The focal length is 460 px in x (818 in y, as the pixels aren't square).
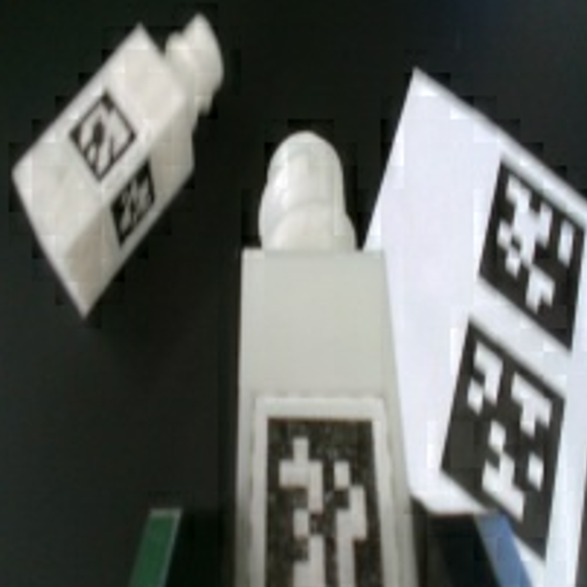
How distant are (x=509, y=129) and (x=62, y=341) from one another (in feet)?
0.76

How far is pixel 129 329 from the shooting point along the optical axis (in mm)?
195

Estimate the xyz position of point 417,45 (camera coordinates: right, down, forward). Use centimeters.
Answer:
(7.0, -7.9, 26.0)

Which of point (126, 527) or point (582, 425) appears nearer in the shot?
point (126, 527)

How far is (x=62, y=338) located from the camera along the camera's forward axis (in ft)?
0.62

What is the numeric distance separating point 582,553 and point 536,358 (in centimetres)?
5.1

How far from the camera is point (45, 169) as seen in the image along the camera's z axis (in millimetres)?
176

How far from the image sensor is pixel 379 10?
0.864 ft

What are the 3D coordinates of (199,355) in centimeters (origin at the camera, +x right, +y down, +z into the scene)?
(-4.0, 1.5, 19.6)

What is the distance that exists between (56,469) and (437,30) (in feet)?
0.76

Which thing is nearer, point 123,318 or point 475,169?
point 123,318

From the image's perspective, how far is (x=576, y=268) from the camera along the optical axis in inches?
9.18

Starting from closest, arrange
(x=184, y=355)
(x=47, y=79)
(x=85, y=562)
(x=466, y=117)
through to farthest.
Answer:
(x=85, y=562)
(x=184, y=355)
(x=47, y=79)
(x=466, y=117)

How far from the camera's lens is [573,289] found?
0.23 m

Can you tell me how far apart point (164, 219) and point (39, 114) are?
0.07 meters

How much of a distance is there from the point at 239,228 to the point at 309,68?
0.07m

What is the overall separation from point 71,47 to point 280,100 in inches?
4.13

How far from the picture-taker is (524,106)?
25.8 centimetres

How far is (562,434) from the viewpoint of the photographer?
20.8 cm

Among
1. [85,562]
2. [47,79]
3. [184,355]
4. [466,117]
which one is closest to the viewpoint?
[85,562]

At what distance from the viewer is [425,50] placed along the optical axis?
260mm

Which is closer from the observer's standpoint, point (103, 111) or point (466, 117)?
point (103, 111)

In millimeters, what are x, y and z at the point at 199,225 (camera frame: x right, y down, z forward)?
(-44, -18, 212)
